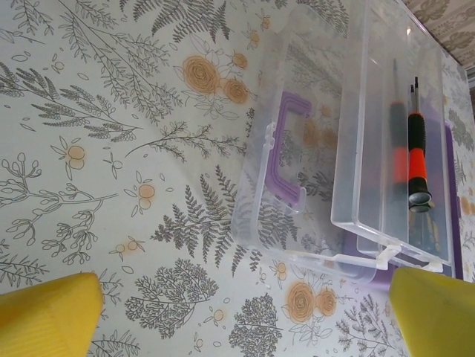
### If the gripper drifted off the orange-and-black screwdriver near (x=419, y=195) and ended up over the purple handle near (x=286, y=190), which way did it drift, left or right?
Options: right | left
left

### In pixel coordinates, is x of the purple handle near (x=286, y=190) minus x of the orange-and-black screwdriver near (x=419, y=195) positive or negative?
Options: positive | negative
negative

